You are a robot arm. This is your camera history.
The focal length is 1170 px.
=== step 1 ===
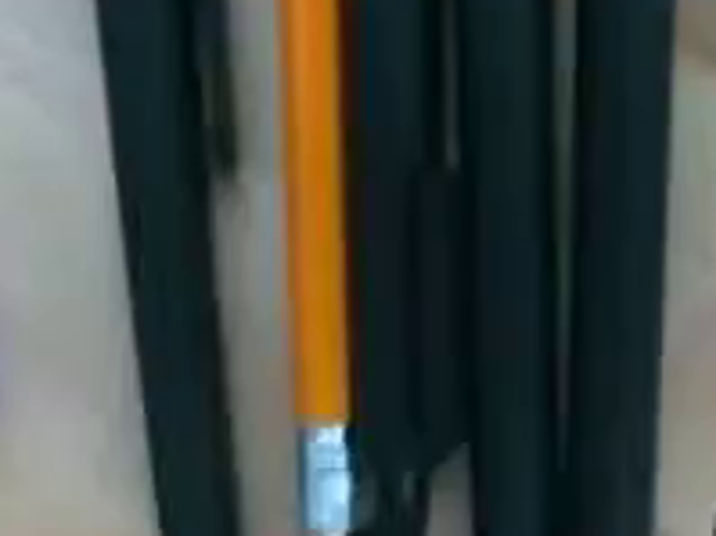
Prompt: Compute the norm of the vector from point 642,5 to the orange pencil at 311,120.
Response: Around 3.8 cm.

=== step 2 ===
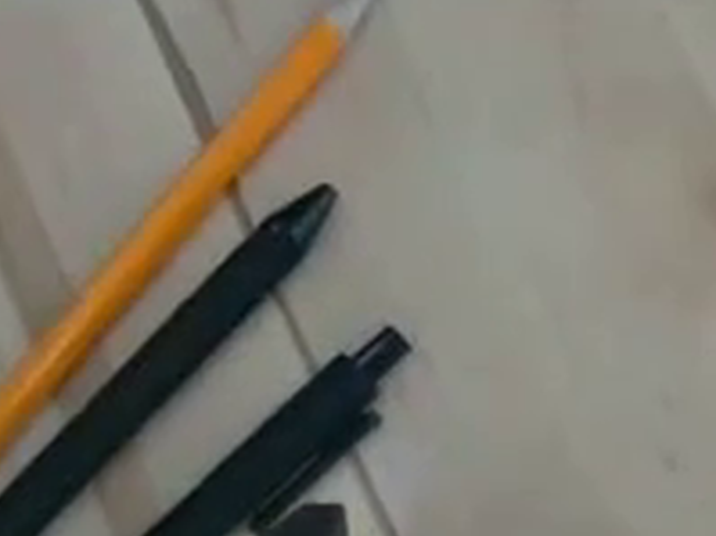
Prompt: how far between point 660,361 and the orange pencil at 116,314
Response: Around 10.0 cm.

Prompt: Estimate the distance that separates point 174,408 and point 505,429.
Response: Around 6.1 cm.

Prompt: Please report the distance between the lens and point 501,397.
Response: Around 21.0 cm.

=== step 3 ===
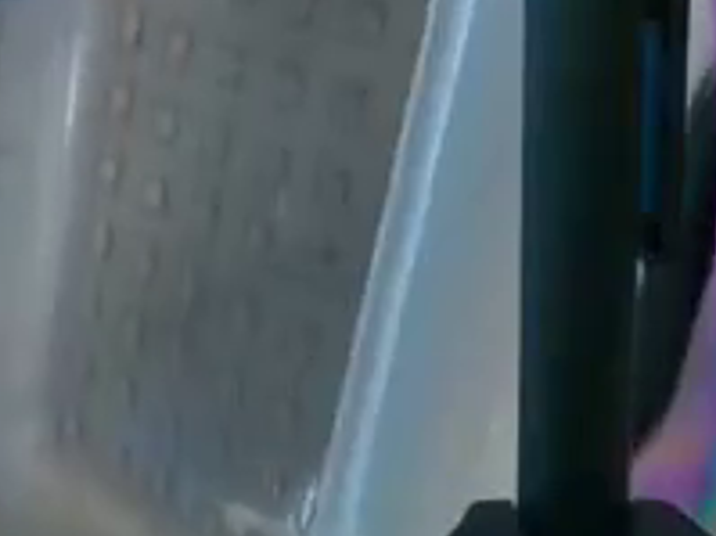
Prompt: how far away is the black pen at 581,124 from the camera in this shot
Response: Around 9.7 cm.

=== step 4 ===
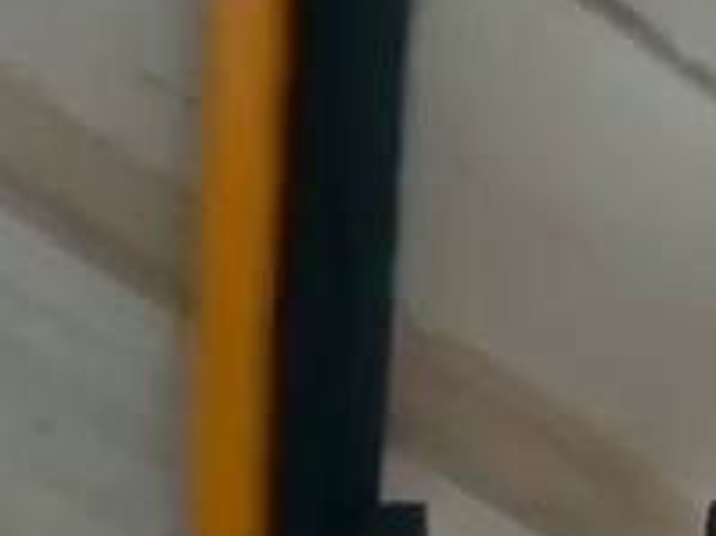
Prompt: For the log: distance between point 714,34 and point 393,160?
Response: Around 3.3 cm.

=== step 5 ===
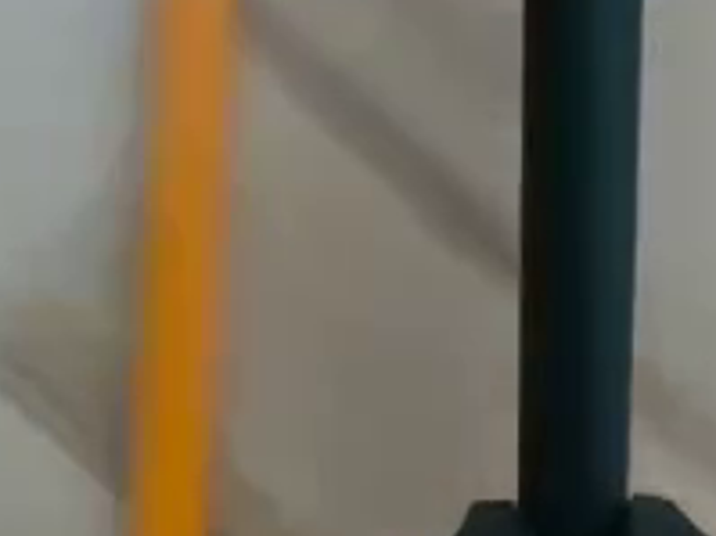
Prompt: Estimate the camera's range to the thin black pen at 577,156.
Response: Around 9.7 cm.

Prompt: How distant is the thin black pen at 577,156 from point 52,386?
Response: Around 6.8 cm.

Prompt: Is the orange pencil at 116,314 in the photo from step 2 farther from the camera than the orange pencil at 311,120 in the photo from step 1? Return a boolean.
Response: True

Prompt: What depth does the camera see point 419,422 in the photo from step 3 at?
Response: Around 23.1 cm.

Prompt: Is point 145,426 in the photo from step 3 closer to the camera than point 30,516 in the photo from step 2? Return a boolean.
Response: False

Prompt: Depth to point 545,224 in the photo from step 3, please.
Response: Around 10.0 cm.

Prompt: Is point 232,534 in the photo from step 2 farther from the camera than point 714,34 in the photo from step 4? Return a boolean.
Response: True

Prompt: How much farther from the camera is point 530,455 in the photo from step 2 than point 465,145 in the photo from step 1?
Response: 7.9 cm.

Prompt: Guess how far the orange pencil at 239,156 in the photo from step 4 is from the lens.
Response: Around 10.9 cm.

